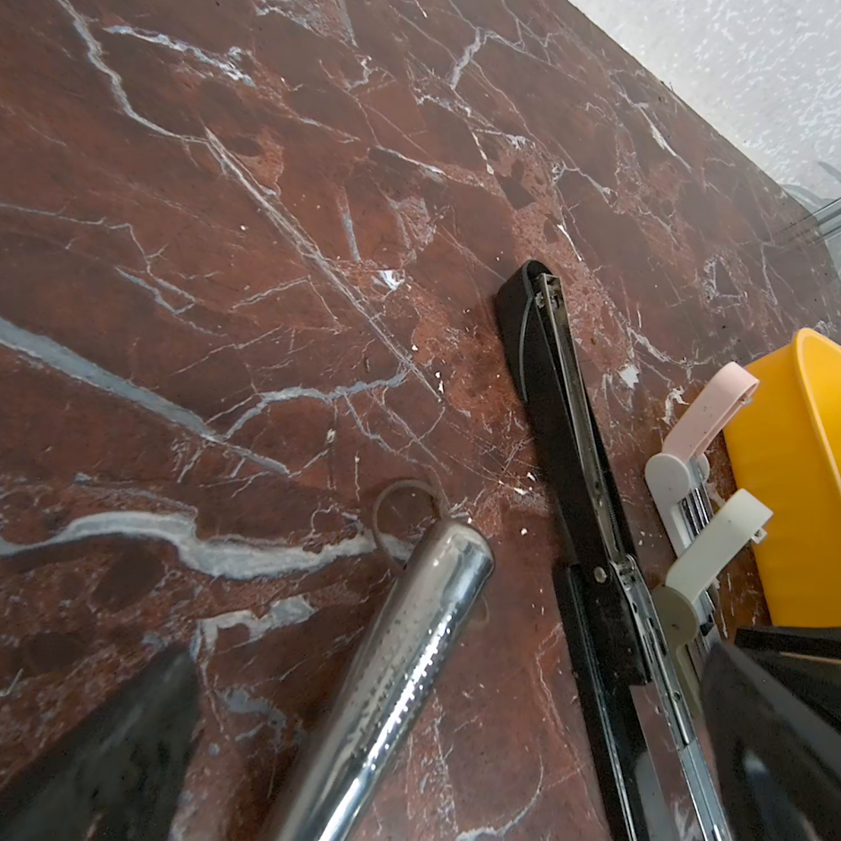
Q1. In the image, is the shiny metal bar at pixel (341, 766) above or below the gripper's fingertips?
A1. below

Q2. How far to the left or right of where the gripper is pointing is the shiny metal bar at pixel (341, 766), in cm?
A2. left: 2.7

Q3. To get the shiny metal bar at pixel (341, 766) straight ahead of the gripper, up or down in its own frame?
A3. down

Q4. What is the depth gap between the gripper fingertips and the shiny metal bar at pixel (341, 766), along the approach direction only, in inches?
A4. 0.7

